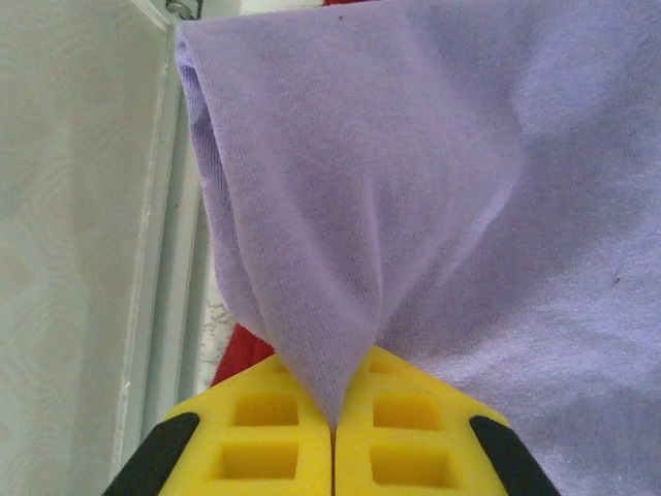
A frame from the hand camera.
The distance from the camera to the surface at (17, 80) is 16.3 cm.
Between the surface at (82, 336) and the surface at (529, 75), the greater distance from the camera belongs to the surface at (82, 336).
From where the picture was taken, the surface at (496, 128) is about 13.7 cm away.
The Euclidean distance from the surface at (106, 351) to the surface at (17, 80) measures 13.7 cm.
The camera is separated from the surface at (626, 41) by 13.4 cm.
